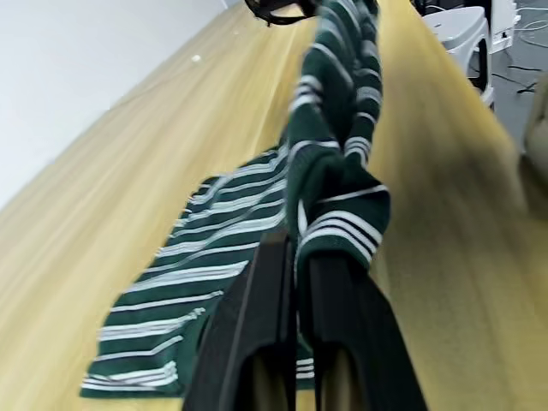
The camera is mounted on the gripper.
Need depth of point (333, 171) from the camera.
a: 461 millimetres b: 252 millimetres c: 138 millimetres d: 75 millimetres
Answer: d: 75 millimetres
How far from the camera would you say point (239, 253) is?
a: 400 millimetres b: 106 millimetres c: 206 millimetres d: 778 millimetres
Answer: c: 206 millimetres
In three-dimensional space, how far apart are point (316, 147) and point (286, 293)?
a: 75 millimetres b: 45 millimetres
Answer: b: 45 millimetres
Could you check if point (316, 147) is closer to the camera than 50 millimetres?
a: Yes b: No
Answer: b: No
Can you see whether point (308, 255) or point (276, 110) is farther from the camera?
a: point (276, 110) b: point (308, 255)
Answer: a: point (276, 110)
